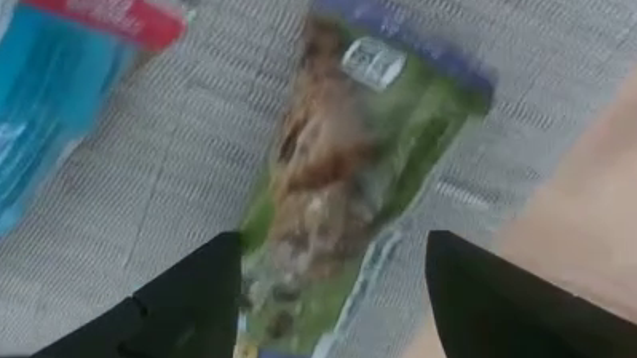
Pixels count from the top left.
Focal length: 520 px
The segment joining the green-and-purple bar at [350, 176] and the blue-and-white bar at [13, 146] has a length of seven centimetres.
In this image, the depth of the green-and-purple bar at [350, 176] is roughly eleven centimetres.
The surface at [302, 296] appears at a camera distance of twelve centimetres.
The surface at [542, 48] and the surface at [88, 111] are ten centimetres apart.
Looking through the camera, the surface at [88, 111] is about eleven centimetres away.
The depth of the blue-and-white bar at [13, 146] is eleven centimetres.
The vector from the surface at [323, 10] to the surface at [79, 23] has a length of five centimetres.
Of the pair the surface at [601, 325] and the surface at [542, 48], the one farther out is the surface at [542, 48].
